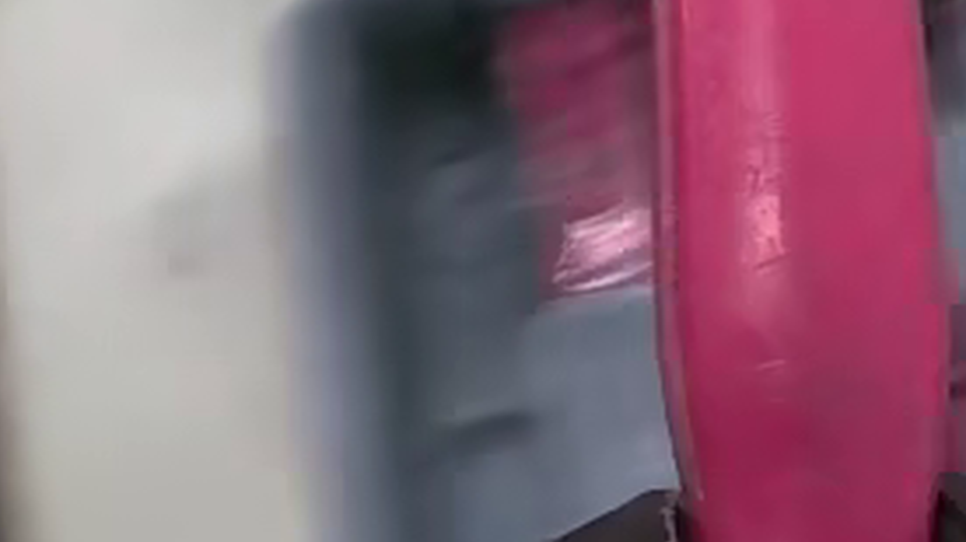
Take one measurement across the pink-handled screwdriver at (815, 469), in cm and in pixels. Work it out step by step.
Actual span ≈ 1.7 cm
Edges: (684, 477), (939, 463)
Apparent span = √((939 − 684)² + (477 − 463)²) = 255 px
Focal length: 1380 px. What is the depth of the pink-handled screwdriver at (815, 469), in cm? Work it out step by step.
Distance from the camera = focal length × actual span / apparent span = 1380 × 1.7 / 255 = 9.2 cm
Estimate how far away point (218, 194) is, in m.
0.215
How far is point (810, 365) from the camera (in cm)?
8.8
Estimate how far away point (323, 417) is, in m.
0.201
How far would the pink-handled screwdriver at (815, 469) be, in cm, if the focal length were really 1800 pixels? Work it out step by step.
Distance from the camera = focal length × actual span / apparent span = 1800 × 1.7 / 255 = 12.0 cm
